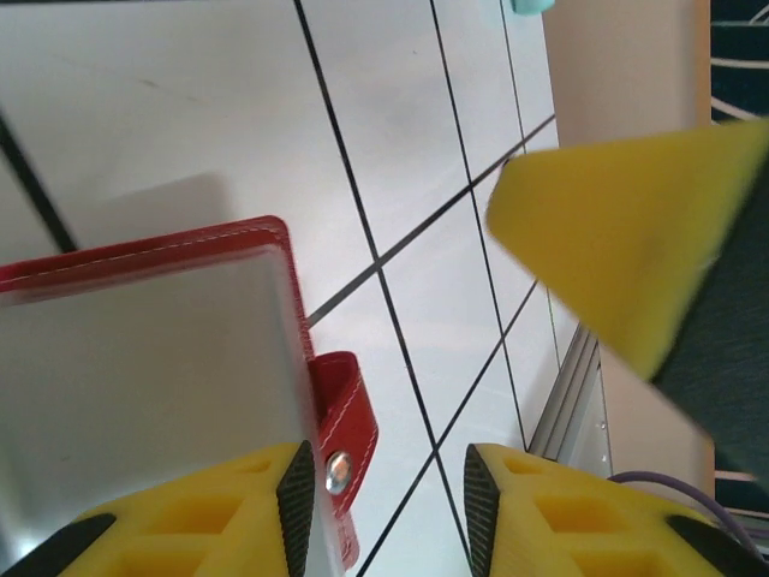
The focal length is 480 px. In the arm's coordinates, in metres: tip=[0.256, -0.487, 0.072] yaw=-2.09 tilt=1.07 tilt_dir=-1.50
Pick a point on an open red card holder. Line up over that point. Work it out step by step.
Open red card holder: pixel (145, 349)
Where the gripper would land: (260, 437)
Offset right in the picture ≈ -0.023 m
Offset up in the picture ≈ 0.022 m
Picture right, in the arm's axes = (cos(yaw), sin(yaw)) = (cos(-2.09), sin(-2.09)) = (-0.496, -0.868)
Picture up, in the arm's axes = (-sin(yaw), cos(yaw)) = (0.868, -0.496)
Move = offset right · picture right + offset up · picture up = -0.023 · (-0.496, -0.868) + 0.022 · (0.868, -0.496) = (0.031, 0.009) m
Target = tip + move = (0.256, -0.487) + (0.031, 0.009) = (0.287, -0.478) m
Length of the move = √(0.031² + 0.009²) = 0.032 m
Lined up already (within 0.02 m)? 0.032 ≥ 0.02, so no
